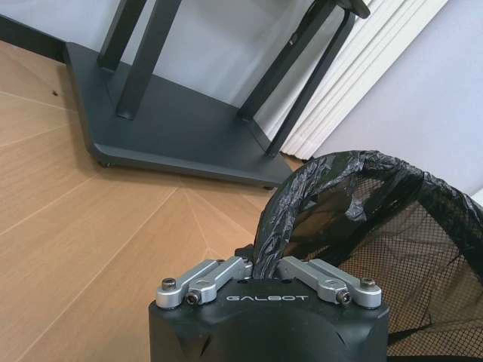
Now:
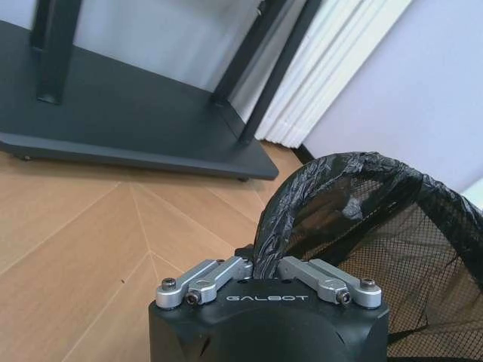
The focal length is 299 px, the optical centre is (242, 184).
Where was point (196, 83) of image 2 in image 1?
[225, 99]
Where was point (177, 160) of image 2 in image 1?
[224, 170]
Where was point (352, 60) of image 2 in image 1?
[363, 84]
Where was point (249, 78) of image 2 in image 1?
[272, 97]
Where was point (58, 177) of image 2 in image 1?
[130, 182]
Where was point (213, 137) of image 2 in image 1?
[246, 150]
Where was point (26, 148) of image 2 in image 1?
[117, 158]
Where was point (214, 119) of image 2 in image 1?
[244, 133]
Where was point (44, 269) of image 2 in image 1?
[137, 259]
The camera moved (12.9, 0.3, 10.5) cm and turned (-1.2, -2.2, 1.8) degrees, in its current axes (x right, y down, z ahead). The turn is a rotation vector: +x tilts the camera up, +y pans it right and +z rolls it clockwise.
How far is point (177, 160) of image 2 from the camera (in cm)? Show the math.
Match in image 1: (224, 170)
Lens distortion: small
Without the rotation = (224, 170) rotated by (1.2, 2.2, -1.8) degrees = (235, 164)
Parallax in x = 235 - 177 = 58 px
Pixels from centre = 235 - 242 = -7 px
Depth = (focal length * move right - pixels from centre * move ahead) / parallax = (299 * 12.9 - (-7) * 10.5) / 58 = (3857.1 - (-73.5)) / 58 = 3930.6 / 58 = 67.8 cm
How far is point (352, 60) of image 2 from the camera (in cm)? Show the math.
Match in image 1: (363, 84)
Lens distortion: small
Without the rotation = (363, 84) rotated by (1.2, 2.2, -1.8) degrees = (374, 71)
Parallax in x = 374 - 352 = 22 px
Pixels from centre = 374 - 242 = 132 px
Depth = (focal length * move right - pixels from centre * move ahead) / parallax = (299 * 12.9 - 132 * 10.5) / 22 = (3857.1 - 1386) / 22 = 2471.1 / 22 = 112.3 cm
